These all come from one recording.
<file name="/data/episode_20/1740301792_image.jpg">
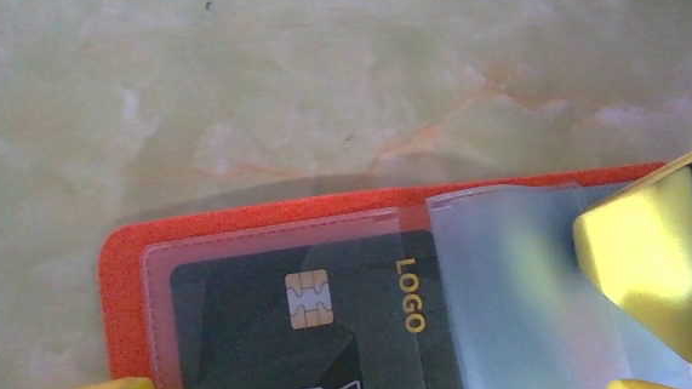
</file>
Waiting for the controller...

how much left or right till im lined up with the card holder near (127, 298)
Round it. Left by 5 cm.
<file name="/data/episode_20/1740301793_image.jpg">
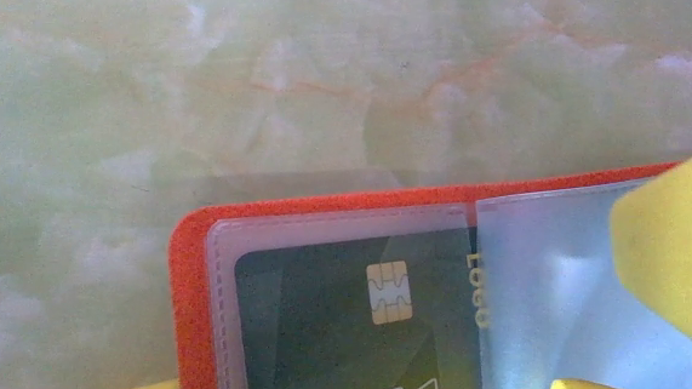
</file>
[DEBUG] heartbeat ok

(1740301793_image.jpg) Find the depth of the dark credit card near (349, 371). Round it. 9 cm.
